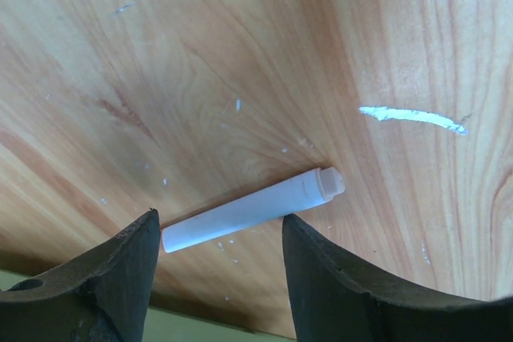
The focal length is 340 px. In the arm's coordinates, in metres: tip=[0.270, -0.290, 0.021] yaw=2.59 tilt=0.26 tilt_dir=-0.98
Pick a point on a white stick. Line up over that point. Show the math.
White stick: pixel (250, 210)
Going straight down, the gripper lands at: (222, 211)
Error right in the picture ≈ 0.012 m
Error up in the picture ≈ 0.005 m
Picture right, in the arm's axes = (cos(yaw), sin(yaw)) = (cos(2.59), sin(2.59)) = (-0.852, 0.524)
Picture up, in the arm's axes = (-sin(yaw), cos(yaw)) = (-0.524, -0.852)
Move = error right × picture right + error up × picture up = 0.012 × (-0.852, 0.524) + 0.005 × (-0.524, -0.852) = (-0.013, 0.002) m
Goal = tip + move = (0.270, -0.290) + (-0.013, 0.002) = (0.257, -0.288) m
Length of the move = √((-0.013)² + 0.002²) = 0.013 m
Already lined up (within 0.02 m)? 0.013 < 0.02, so yes
